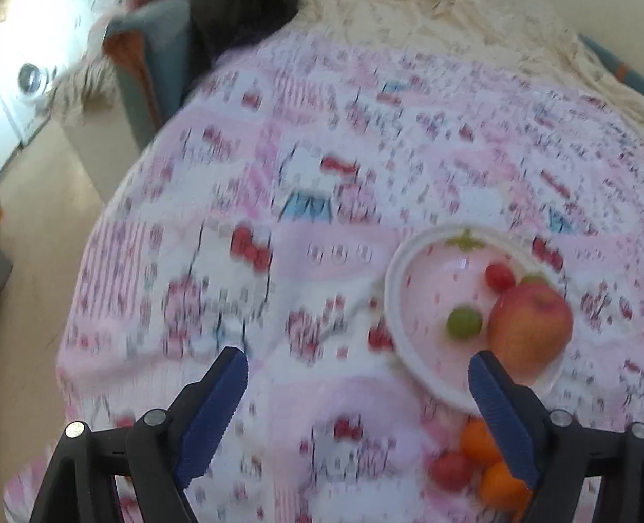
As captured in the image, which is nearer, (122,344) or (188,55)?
(122,344)

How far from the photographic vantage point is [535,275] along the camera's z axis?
278mm

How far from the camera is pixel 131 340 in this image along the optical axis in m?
0.23

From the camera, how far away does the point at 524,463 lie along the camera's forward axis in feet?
0.18

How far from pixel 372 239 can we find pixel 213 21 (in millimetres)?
610

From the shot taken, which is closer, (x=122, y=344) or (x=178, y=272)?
(x=122, y=344)

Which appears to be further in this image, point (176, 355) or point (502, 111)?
point (502, 111)

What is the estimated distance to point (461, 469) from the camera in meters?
0.17

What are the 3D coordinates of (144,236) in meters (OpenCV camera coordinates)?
(-0.175, -0.025, 0.275)

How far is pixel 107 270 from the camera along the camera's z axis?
0.26 m

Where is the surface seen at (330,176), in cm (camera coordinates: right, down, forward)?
(0.8, -9.5, 34.6)

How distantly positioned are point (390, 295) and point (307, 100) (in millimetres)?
326

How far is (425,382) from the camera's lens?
216 mm

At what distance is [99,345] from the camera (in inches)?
8.63

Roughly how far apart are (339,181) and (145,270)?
22.0 cm

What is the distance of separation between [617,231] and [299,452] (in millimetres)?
509

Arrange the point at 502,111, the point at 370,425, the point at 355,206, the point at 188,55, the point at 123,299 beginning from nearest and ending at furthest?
the point at 370,425 → the point at 123,299 → the point at 355,206 → the point at 188,55 → the point at 502,111

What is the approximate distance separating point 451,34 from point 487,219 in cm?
92.1

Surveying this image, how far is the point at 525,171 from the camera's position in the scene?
14.72 inches

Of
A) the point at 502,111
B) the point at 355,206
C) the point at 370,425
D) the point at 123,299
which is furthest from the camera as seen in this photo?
the point at 502,111

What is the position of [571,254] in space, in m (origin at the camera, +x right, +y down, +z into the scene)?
(0.303, -0.011, 0.298)

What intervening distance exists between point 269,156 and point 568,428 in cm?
35.8

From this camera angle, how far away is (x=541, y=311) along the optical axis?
205 mm
